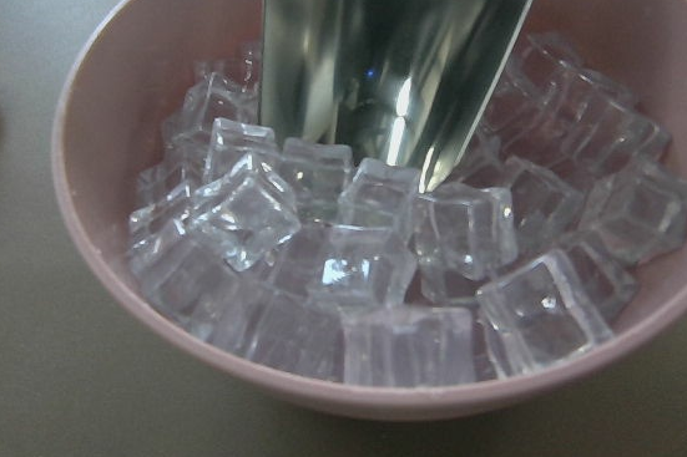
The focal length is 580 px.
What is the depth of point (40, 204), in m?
0.28
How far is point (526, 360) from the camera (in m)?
0.15
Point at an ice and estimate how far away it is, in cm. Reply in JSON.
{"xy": [570, 324], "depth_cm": 15.0}
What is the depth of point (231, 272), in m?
0.16
